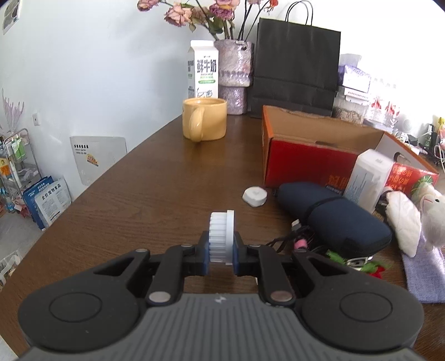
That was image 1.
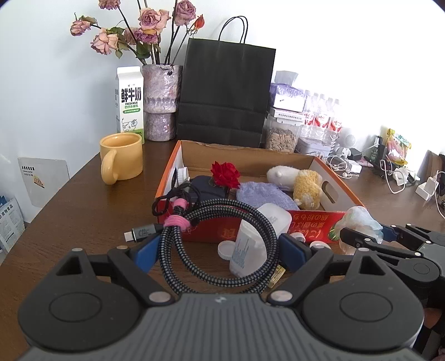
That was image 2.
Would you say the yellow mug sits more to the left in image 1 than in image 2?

no

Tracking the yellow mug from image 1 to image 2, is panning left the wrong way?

no

